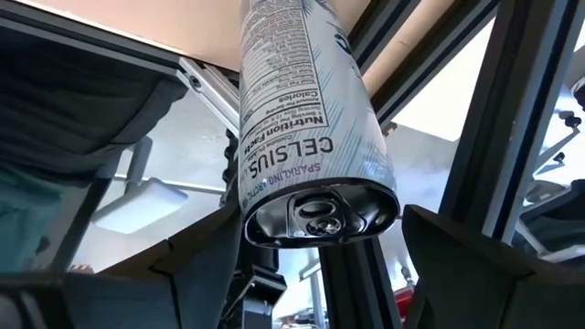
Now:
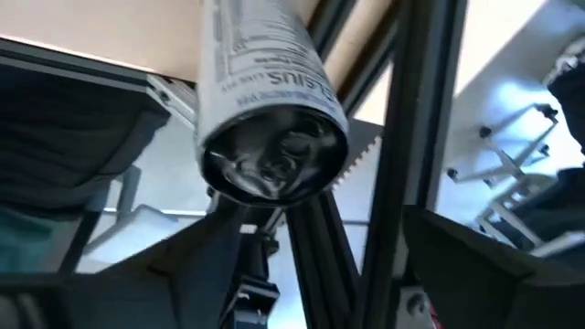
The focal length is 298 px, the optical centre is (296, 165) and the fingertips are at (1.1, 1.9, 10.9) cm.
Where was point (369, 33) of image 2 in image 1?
[425, 33]
